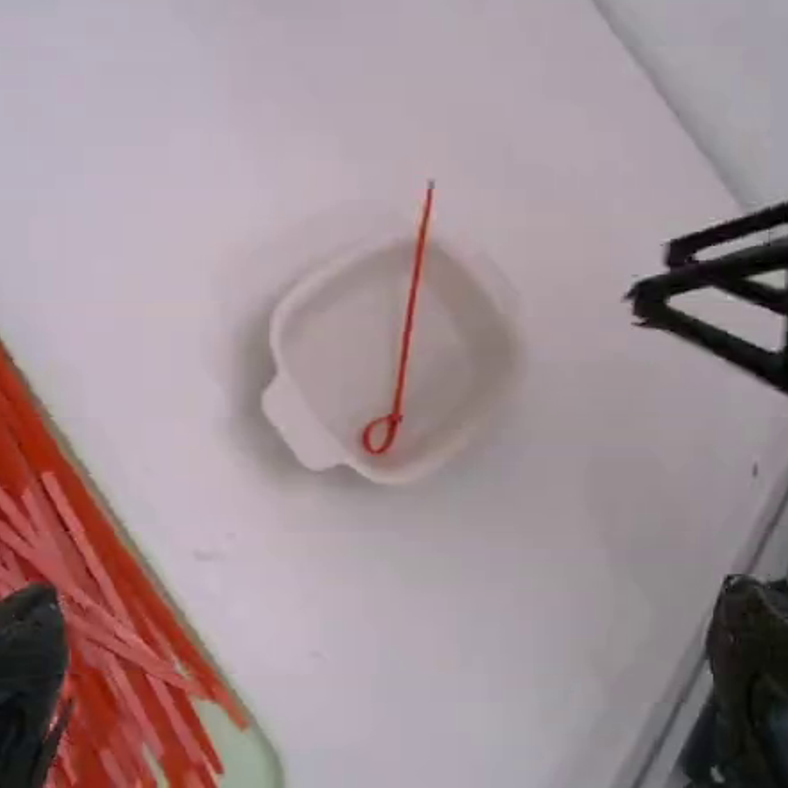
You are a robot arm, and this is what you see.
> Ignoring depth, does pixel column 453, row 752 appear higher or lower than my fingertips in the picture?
Pixel column 453, row 752 is lower in the picture.
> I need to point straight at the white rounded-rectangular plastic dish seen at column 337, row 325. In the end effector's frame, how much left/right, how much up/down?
Go 35 mm left and 117 mm down.
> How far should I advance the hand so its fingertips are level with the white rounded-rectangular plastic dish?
Estimated 384 mm.
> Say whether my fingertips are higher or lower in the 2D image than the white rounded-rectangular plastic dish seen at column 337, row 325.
The fingertips are lower in the 2D image.
